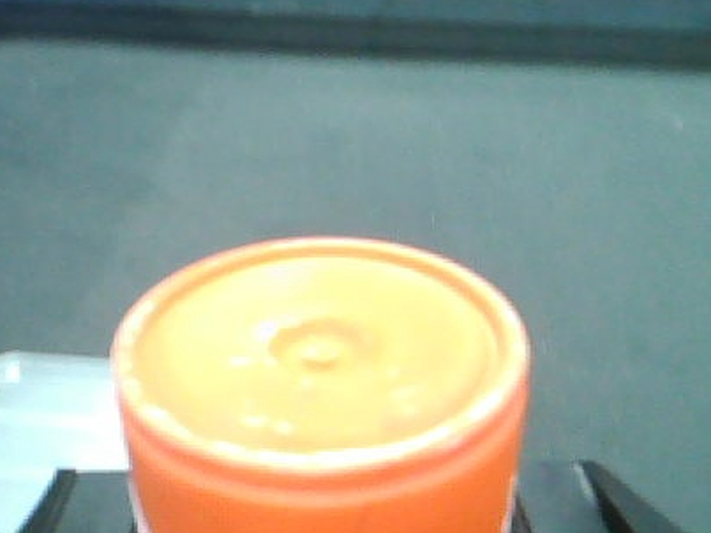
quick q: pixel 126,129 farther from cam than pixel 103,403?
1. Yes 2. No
1

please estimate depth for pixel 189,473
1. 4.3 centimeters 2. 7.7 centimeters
2

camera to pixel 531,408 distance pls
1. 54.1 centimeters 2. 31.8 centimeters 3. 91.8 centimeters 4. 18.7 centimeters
1

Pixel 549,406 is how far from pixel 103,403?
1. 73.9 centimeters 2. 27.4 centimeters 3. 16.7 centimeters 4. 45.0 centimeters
2

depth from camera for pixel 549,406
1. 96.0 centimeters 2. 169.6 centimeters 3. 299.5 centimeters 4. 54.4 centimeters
4

